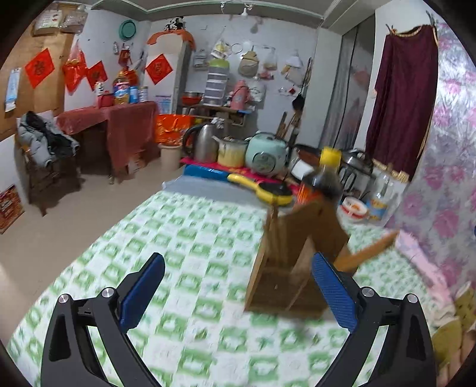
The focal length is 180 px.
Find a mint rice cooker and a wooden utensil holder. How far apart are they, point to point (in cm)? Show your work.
Mint rice cooker: at (266, 157), depth: about 88.8 cm
Wooden utensil holder: at (286, 262), depth: about 22.4 cm
Gap in the image plane: about 31.1 cm
Depth gap = 88.8 - 22.4 = 66.4 cm
Straight-line distance = sqrt(gap in the image plane^2 + depth gap^2) = sqrt(31.1^2 + 66.4^2) = 73.3 cm
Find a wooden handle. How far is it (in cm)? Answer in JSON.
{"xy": [369, 250], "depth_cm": 19.2}
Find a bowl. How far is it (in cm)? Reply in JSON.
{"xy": [354, 207], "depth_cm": 68.9}
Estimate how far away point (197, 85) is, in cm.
208.7
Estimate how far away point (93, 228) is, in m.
0.986
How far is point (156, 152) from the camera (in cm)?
208.0
